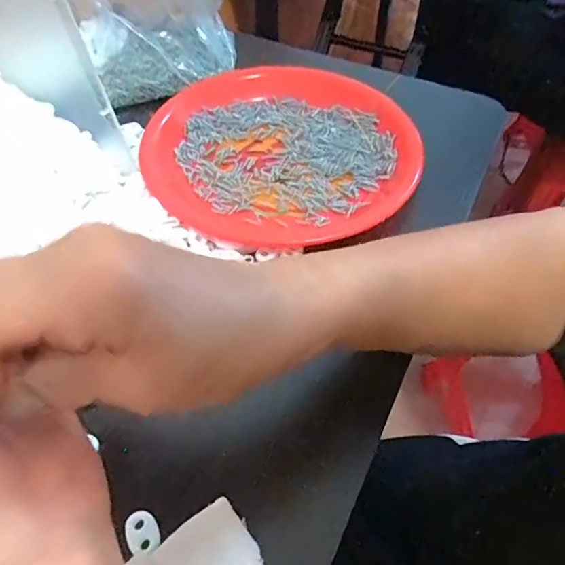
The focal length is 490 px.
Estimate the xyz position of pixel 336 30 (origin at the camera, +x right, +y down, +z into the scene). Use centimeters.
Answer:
(9.0, -42.1, 82.5)

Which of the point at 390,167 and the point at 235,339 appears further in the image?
the point at 390,167

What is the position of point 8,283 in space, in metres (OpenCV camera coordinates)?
(-0.091, 0.000, 0.164)

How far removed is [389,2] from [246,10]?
250 mm

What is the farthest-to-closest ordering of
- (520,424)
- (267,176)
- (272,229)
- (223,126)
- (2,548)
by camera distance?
(520,424) > (223,126) > (267,176) > (272,229) > (2,548)

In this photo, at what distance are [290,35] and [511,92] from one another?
459 mm

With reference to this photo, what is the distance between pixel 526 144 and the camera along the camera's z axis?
1380 millimetres

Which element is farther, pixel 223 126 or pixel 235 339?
pixel 223 126

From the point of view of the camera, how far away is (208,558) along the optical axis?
0.230m

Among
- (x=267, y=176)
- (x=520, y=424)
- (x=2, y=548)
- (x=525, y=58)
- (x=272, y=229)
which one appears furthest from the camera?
(x=520, y=424)

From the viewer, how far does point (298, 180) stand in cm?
41.3

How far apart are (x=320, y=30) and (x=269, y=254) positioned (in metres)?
0.629

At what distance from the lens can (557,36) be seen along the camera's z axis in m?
0.794

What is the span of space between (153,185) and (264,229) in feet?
0.309

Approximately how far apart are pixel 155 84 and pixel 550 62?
0.727 meters

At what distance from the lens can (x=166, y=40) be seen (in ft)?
1.586

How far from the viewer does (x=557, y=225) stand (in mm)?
297

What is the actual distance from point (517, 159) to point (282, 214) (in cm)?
128.6

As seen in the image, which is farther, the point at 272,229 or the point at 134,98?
the point at 134,98

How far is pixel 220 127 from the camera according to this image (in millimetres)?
459

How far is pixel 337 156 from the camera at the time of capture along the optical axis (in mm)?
432

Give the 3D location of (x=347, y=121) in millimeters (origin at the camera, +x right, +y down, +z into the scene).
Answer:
(60, -150, 460)

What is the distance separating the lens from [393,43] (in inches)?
32.41
